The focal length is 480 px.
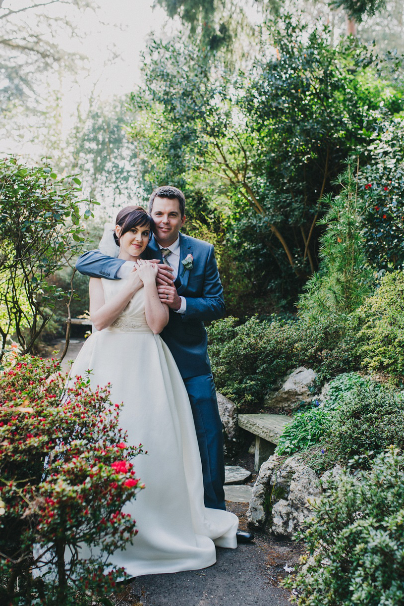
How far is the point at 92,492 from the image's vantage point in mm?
1657

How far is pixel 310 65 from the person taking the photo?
8.03 metres

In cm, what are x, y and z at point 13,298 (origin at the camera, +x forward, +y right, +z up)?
(426, -168, 4)

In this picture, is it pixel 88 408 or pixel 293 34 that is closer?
pixel 88 408

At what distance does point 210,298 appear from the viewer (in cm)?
338

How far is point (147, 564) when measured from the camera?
270 cm

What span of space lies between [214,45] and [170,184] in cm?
297

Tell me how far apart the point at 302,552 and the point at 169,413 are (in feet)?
4.02

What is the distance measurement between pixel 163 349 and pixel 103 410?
946 mm

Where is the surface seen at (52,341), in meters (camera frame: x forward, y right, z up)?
(13.33, -4.14, -1.07)

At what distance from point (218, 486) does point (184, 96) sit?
7485 millimetres

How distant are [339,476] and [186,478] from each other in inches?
43.9

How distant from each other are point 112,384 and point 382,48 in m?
21.3

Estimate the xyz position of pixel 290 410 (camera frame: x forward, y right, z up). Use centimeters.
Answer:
(493, 89, -109)

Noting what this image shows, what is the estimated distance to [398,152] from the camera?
5929mm

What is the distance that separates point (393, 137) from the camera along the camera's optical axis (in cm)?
601

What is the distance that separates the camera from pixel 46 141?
18.7 metres

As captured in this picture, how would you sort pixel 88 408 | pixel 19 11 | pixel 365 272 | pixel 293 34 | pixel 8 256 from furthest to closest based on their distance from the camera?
pixel 19 11 → pixel 293 34 → pixel 365 272 → pixel 8 256 → pixel 88 408

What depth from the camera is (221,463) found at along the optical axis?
3.32 m

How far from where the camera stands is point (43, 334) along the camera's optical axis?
12.9 m

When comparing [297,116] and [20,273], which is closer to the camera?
[20,273]

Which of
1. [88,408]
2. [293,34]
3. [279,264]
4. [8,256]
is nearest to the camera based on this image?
[88,408]

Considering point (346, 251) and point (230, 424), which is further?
point (346, 251)
